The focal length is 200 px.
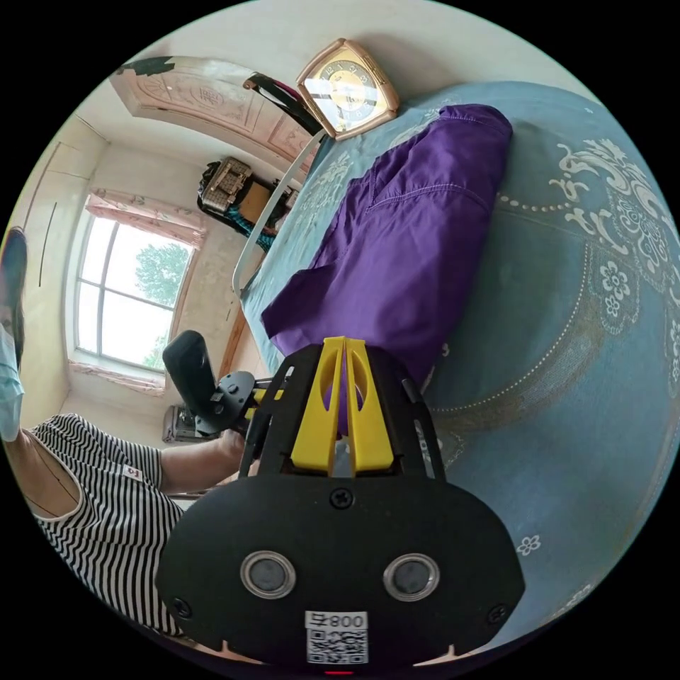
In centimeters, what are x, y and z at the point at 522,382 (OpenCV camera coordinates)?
(17.9, 3.7, 15.0)

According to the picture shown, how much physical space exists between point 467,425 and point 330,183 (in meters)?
0.843

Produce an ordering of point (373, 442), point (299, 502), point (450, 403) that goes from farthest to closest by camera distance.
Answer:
point (450, 403) > point (373, 442) > point (299, 502)

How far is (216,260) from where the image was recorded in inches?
104.20

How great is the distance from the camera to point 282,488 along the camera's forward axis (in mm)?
46

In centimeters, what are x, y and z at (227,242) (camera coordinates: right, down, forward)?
(-184.5, -162.2, 259.0)

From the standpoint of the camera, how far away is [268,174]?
1703 mm

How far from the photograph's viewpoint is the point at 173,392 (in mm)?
3112

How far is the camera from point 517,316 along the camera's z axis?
165 mm

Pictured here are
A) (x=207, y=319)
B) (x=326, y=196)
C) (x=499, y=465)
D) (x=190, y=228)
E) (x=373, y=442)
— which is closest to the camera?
(x=373, y=442)

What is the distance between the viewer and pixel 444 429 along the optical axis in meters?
0.199

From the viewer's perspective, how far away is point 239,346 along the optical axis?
135.95 inches

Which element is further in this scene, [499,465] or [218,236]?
[218,236]

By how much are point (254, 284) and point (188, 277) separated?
275.1 centimetres

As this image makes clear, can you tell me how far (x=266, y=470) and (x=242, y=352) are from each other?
142.05 inches

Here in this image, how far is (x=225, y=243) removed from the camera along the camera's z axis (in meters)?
2.586

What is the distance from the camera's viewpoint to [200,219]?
215.6 centimetres

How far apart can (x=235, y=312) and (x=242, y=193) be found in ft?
6.830

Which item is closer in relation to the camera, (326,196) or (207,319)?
(326,196)

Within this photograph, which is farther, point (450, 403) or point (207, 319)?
point (207, 319)

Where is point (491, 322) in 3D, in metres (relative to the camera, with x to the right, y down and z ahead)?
(0.165, -0.026, 0.187)

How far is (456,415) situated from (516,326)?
0.385 ft
